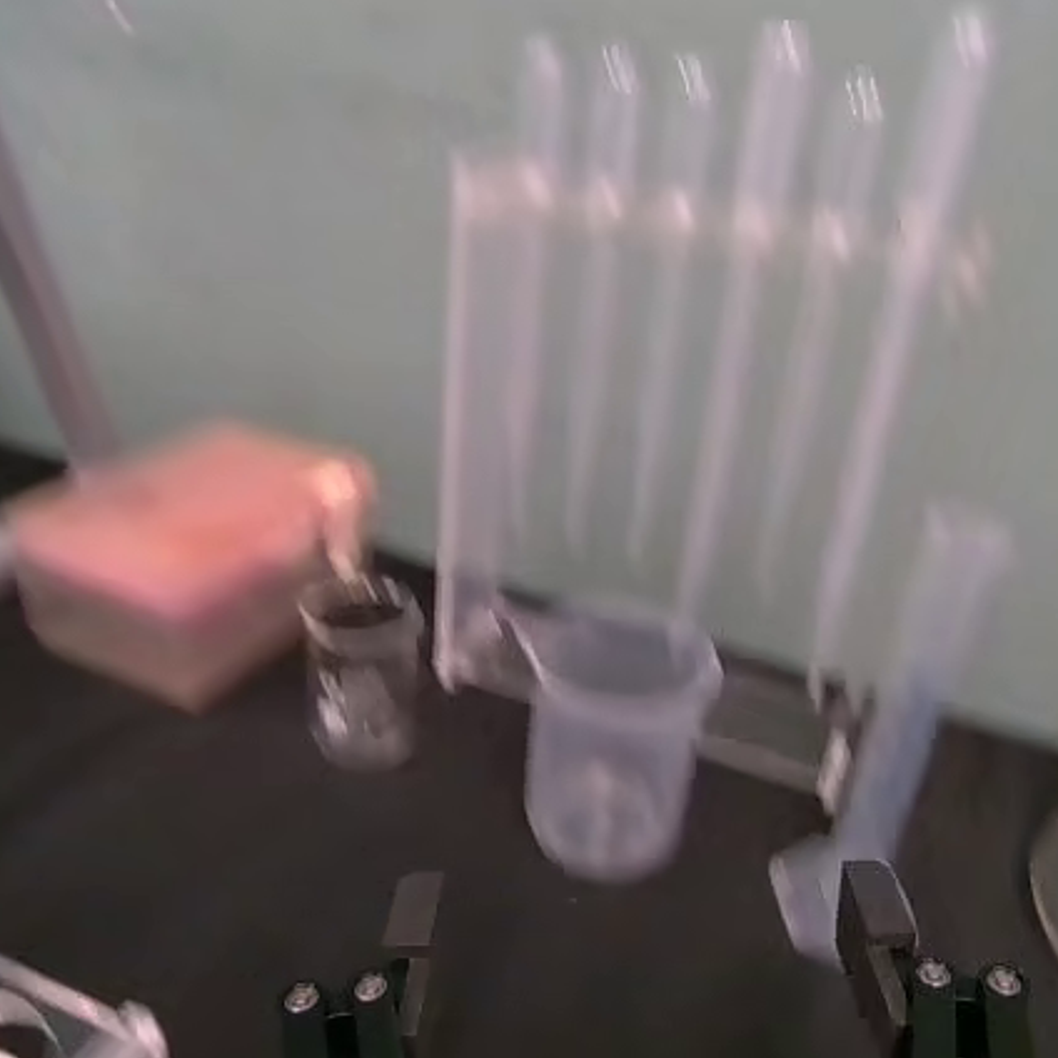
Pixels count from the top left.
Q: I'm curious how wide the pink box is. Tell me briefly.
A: 13.6 cm wide.
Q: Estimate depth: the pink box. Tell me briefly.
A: About 33.5 cm.
